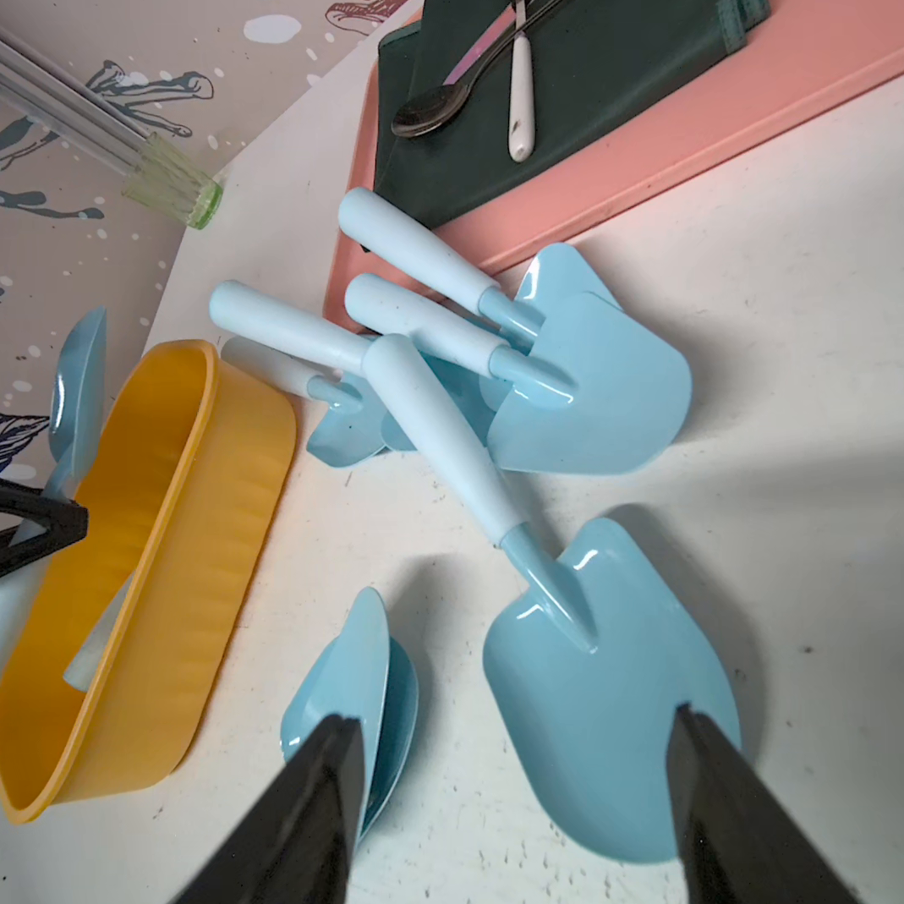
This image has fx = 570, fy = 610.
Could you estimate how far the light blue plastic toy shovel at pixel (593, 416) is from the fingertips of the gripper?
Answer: approx. 13 centimetres
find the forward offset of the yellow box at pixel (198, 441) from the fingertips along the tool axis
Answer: approx. 20 centimetres
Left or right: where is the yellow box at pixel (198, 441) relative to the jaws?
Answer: left
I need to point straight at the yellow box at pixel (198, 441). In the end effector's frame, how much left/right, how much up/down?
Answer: 17 centimetres to the left and 6 centimetres down
